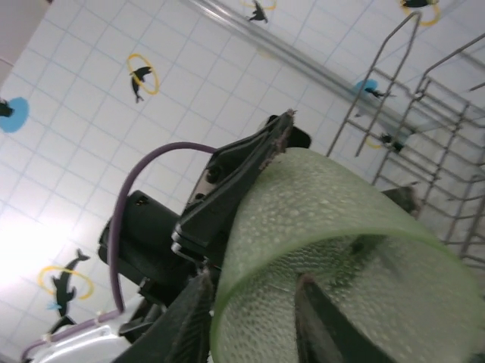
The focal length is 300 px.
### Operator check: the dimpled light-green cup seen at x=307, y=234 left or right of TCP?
right

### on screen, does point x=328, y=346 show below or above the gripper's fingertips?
below

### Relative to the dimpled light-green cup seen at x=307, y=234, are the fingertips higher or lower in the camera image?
lower

